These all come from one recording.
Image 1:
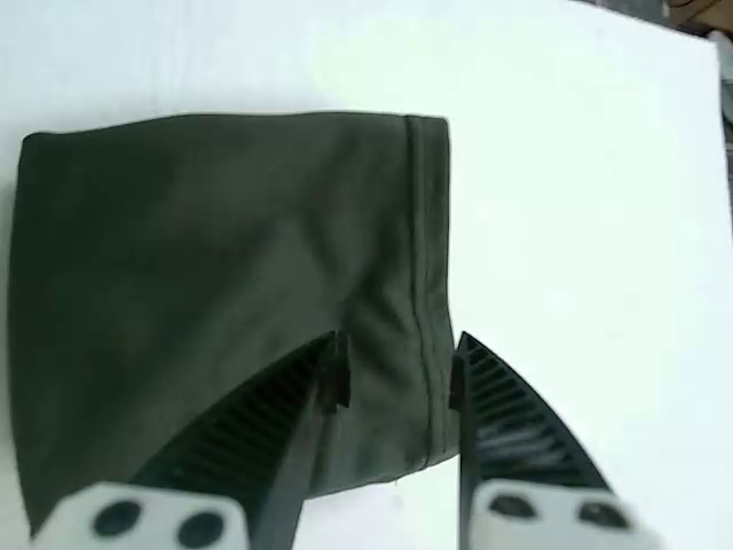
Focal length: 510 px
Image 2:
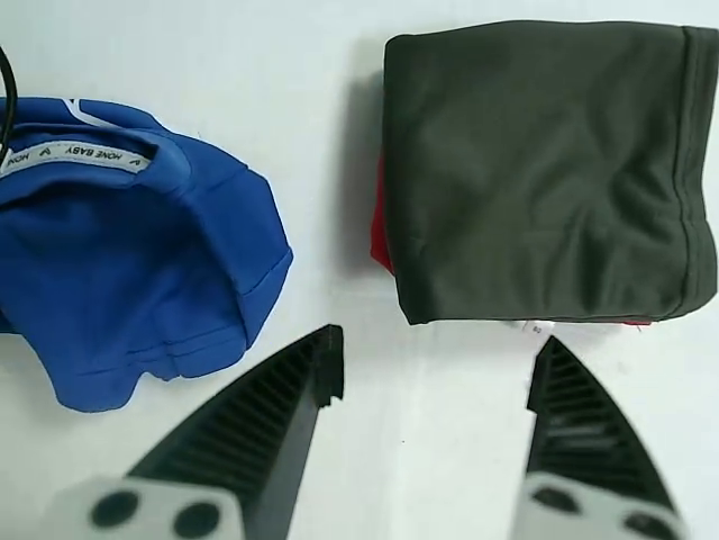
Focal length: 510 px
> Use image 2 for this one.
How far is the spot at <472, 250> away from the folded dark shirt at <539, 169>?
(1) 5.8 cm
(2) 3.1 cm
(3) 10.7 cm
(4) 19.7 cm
(1)
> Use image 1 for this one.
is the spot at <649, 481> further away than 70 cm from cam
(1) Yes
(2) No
(2)
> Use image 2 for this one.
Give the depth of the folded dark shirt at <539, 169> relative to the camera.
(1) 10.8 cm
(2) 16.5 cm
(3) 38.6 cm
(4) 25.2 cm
(4)
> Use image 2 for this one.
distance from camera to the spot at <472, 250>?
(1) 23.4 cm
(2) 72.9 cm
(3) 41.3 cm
(1)
